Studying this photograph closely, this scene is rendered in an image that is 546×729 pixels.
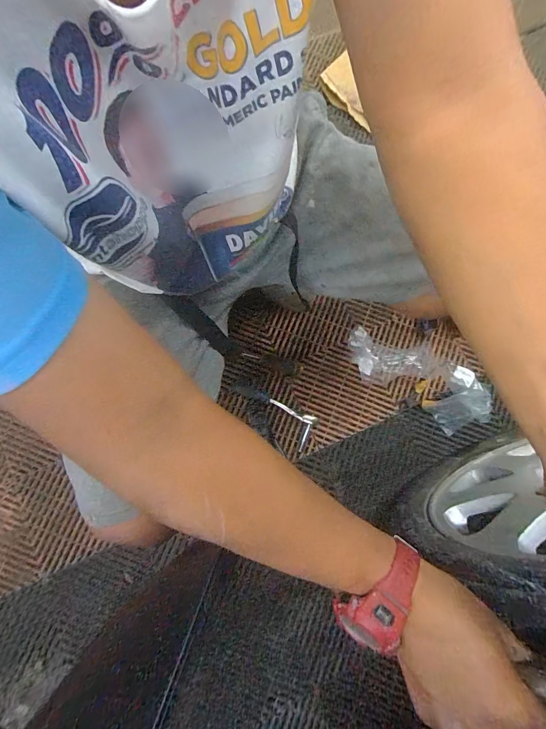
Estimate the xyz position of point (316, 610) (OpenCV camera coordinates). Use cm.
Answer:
(8.8, 50.1, 68.4)

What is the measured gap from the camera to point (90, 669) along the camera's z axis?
0.60 meters

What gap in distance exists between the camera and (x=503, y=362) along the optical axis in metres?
0.23

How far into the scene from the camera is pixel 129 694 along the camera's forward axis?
60.3cm

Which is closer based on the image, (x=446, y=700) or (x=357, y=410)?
(x=446, y=700)

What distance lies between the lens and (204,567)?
71.7cm

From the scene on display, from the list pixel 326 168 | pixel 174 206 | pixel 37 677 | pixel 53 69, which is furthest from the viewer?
pixel 37 677

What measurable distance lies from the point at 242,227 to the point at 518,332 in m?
0.26

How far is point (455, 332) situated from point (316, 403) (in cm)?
38.3

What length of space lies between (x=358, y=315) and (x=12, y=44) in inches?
28.79

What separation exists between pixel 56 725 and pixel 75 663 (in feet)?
0.26

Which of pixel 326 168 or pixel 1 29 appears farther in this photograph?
pixel 326 168

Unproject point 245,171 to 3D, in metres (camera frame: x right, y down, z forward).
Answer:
(-0.024, -0.171, 0.298)

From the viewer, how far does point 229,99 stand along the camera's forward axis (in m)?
0.25

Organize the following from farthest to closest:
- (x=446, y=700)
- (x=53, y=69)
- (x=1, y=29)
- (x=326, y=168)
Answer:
1. (x=326, y=168)
2. (x=446, y=700)
3. (x=53, y=69)
4. (x=1, y=29)

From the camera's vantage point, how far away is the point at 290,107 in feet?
0.84

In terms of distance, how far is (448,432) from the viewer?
0.76 metres

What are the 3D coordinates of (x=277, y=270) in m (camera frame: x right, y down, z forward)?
(0.007, -0.137, 0.491)

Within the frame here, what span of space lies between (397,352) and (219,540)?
66.1 centimetres

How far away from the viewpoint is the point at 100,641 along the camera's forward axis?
617mm

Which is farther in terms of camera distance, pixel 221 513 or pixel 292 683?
pixel 292 683

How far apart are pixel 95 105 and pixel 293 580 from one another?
80.3cm

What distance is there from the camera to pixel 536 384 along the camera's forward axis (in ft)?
0.70
